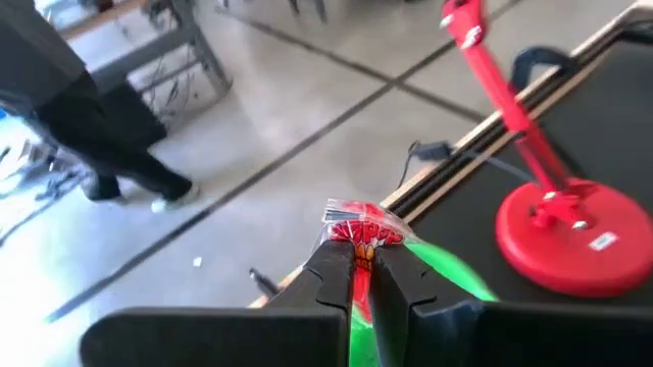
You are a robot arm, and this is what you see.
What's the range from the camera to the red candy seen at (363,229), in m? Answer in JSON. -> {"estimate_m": 0.09}
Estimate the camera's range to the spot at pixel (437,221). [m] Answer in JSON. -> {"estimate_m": 0.45}
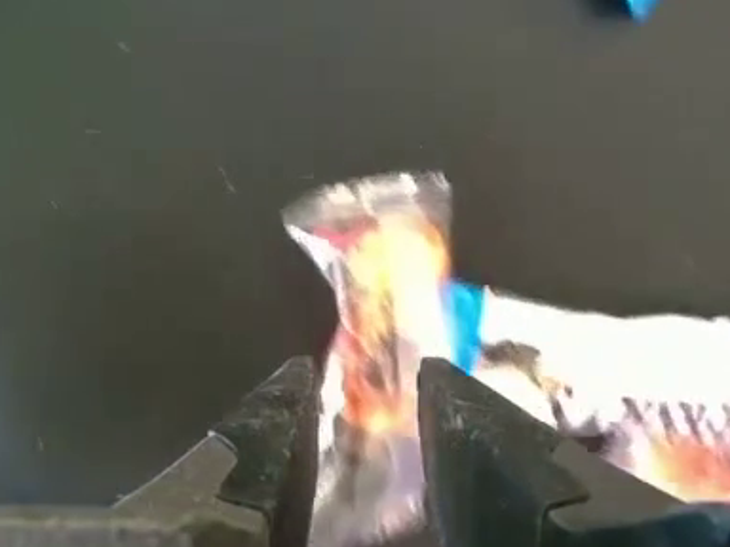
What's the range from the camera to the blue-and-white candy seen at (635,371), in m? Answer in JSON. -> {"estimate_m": 0.15}
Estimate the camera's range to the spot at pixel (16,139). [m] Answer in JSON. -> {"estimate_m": 0.13}
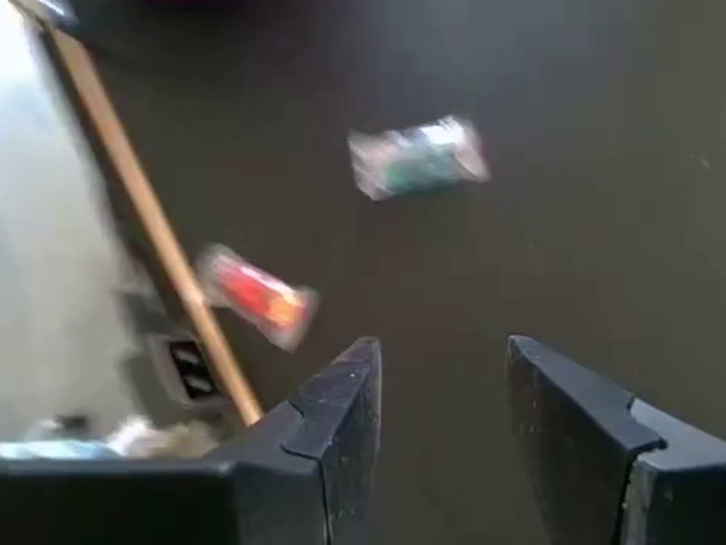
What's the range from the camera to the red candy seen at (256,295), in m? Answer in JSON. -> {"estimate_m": 0.32}
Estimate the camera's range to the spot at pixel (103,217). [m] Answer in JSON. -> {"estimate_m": 0.36}
